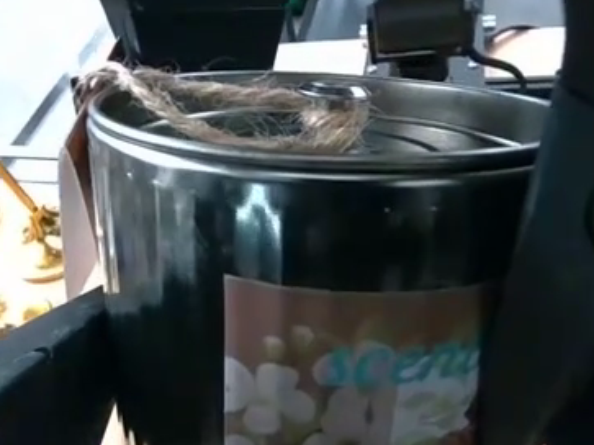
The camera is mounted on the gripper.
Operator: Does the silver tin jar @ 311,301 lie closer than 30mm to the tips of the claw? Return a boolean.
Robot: false
